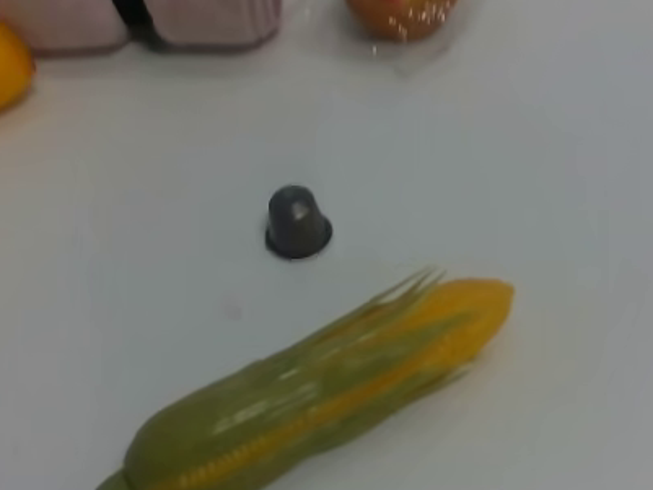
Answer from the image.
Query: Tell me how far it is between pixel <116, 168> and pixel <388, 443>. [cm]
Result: I get 23.4 centimetres.
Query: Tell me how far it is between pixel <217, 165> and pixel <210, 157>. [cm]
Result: I get 0.8 centimetres.
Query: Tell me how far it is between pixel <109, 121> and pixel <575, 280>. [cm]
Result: I get 28.6 centimetres.
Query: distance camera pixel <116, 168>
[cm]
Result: It's roughly 56.6 centimetres from the lens.
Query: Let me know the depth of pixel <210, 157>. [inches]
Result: The depth is 22.2 inches.
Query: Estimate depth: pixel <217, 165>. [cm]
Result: It's roughly 56.0 centimetres from the lens.
